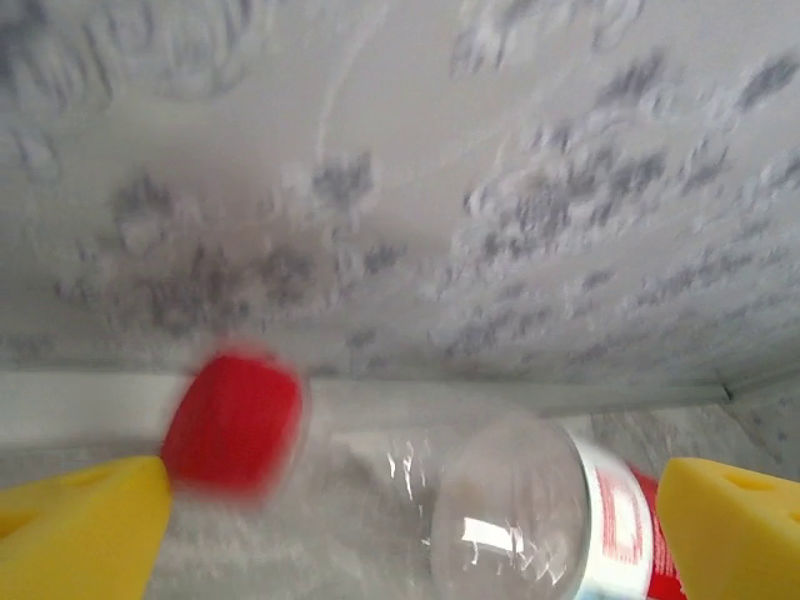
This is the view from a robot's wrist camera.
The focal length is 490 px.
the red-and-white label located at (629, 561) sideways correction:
61 mm right
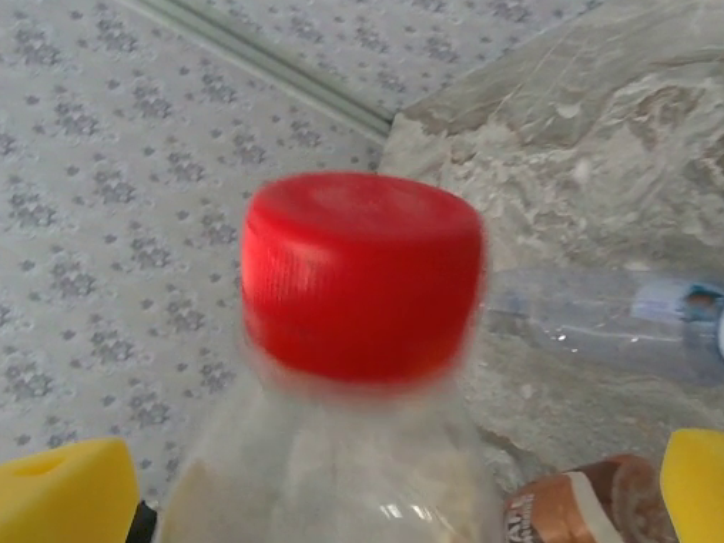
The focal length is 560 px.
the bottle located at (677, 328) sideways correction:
150 mm right
